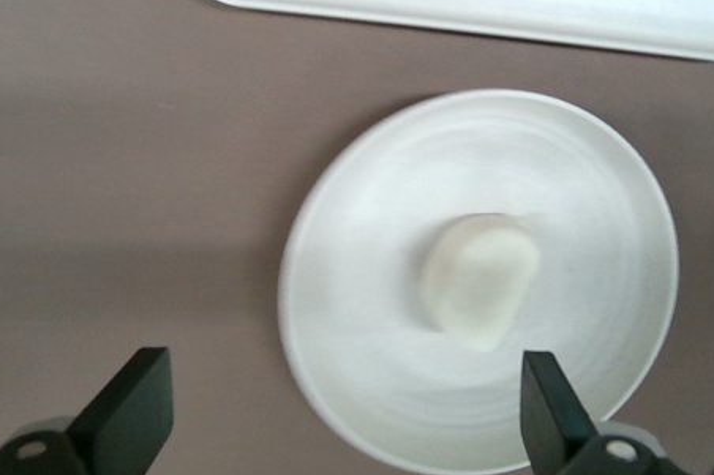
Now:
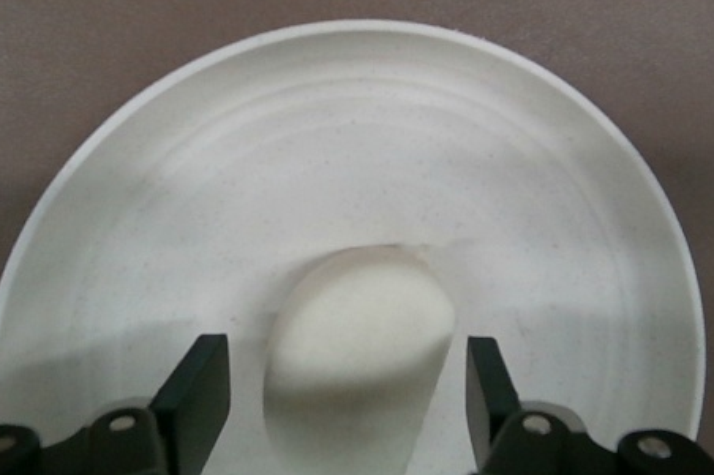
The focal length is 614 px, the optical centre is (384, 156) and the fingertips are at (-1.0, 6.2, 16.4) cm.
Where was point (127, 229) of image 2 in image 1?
[352, 195]
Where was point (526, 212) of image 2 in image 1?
[579, 199]
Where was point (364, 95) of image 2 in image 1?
[492, 125]
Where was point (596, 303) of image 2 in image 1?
[614, 256]
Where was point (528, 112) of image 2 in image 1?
[589, 143]
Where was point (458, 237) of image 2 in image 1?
[537, 211]
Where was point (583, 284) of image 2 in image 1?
[608, 244]
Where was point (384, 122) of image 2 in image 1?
[502, 142]
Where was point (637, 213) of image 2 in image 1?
[646, 206]
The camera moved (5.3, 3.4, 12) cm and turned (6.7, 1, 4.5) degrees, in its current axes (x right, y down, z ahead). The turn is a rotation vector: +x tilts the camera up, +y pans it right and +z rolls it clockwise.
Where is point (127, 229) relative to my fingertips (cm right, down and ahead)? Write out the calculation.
Match in image 1: (352, 195)
Lens distortion: small
With the camera's turn undone = (352, 195) rotated by (-6.7, -1, -4.5) degrees = (347, 271)
Shift in x = 347 - 127 = 220 px
Pixels from centre = 347 - 384 = -37 px
Depth = (focal length * move right - pixels from centre * move ahead) / shift = (614 * 5.3 - (-37) * 12) / 220 = (3254.2 - (-444)) / 220 = 3698.2 / 220 = 16.8 cm
Right of the camera = (x - centre x) * depth / focal length = (127 - 384) * 16.8 / 614 = -7.0 cm
Down from the camera = (y - centre y) * depth / focal length = (229 - 156) * 16.8 / 614 = 2.0 cm
From the fingertips = (right, down, depth) - fingertips = (-7.0, 2.0, 16.8) - (-1.0, 6.2, 16.4) = (-6.0, -4.2, 0.4) cm
Between the fingers? no
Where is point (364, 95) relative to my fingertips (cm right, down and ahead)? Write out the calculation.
Match in image 1: (492, 125)
Lens distortion: small
With the camera's turn undone = (492, 125) rotated by (-6.7, -1, -4.5) degrees = (481, 189)
Shift in x = 481 - 364 = 117 px
Pixels from centre = 481 - 384 = 97 px
Depth = (focal length * move right - pixels from centre * move ahead) / shift = (614 * 5.3 - 97 * 12) / 117 = (3254.2 - 1164) / 117 = 2090.2 / 117 = 17.9 cm
Right of the camera = (x - centre x) * depth / focal length = (364 - 384) * 17.9 / 614 = -0.6 cm
Down from the camera = (y - centre y) * depth / focal length = (95 - 156) * 17.9 / 614 = -1.8 cm
From the fingertips = (right, down, depth) - fingertips = (-0.6, -1.8, 17.9) - (-1.0, 6.2, 16.4) = (0.4, -8.0, 1.5) cm
Between the fingers? no
